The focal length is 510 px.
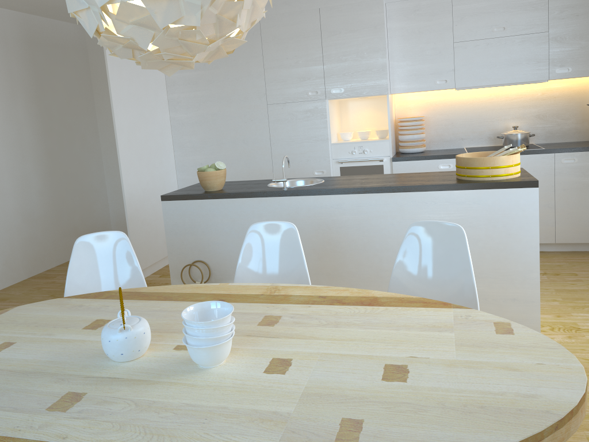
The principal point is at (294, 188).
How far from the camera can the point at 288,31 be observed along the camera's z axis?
4.92m

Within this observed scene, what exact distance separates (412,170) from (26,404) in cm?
398

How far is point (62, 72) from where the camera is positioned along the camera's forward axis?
5.80 meters

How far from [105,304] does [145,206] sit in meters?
2.92

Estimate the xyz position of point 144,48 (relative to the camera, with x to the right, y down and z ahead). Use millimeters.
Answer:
(-410, -383, 1387)

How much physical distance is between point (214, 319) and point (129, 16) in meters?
0.89

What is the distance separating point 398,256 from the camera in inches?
93.2

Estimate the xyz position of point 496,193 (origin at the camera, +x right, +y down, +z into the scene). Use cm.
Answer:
(116, 3, 293)

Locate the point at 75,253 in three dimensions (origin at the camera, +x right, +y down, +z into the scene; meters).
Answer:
(-1.14, 0.33, 2.64)

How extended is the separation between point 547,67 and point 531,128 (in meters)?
0.68

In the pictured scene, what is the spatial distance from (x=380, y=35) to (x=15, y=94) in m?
3.67

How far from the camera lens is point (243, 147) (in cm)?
523

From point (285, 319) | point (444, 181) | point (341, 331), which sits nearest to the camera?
point (341, 331)

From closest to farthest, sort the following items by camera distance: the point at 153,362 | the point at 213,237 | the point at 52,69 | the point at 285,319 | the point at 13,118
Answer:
the point at 153,362
the point at 285,319
the point at 213,237
the point at 13,118
the point at 52,69

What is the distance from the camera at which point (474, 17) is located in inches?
182

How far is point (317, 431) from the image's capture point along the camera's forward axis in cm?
113

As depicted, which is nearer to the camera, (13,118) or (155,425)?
(155,425)

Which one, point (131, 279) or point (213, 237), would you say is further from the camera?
point (213, 237)

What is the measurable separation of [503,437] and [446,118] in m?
4.47

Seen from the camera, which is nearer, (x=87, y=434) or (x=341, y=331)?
(x=87, y=434)

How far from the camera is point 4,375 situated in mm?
1524

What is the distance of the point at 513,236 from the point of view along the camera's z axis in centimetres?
294

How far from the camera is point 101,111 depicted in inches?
249
